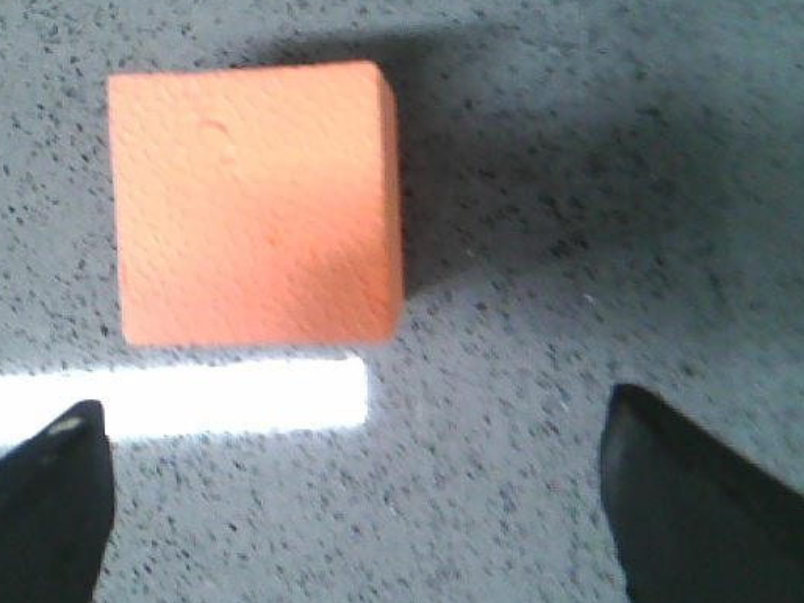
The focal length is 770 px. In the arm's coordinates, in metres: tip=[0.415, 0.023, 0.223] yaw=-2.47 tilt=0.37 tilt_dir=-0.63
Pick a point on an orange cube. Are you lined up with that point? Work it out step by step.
Orange cube: pixel (257, 173)
Spot straight below the gripper: (410, 345)
Error right in the picture ≈ -0.029 m
Error up in the picture ≈ 0.046 m
Picture right, in the arm's axes = (cos(yaw), sin(yaw)) = (cos(-2.47), sin(-2.47)) = (-0.783, -0.622)
Picture up, in the arm's axes = (-sin(yaw), cos(yaw)) = (0.622, -0.783)
Move = error right * picture right + error up * picture up = -0.029 * (-0.783, -0.622) + 0.046 * (0.622, -0.783) = (0.051, -0.018) m
Goal = tip + move = (0.415, 0.023) + (0.051, -0.018) = (0.466, 0.005) m
Distance to move = sqrt(0.051^2 + (-0.018)^2) = 0.054 m
Lined up (within 0.02 m)? 0.054 >= 0.02, so no
